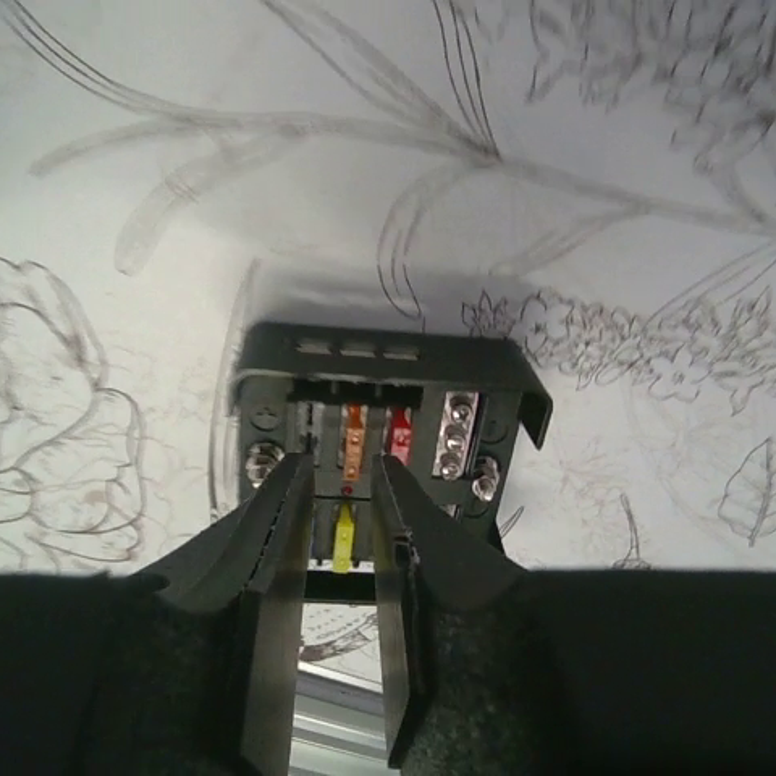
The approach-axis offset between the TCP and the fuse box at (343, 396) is 2.7 centimetres.
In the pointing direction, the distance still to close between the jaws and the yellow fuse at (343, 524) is 0.9 centimetres.
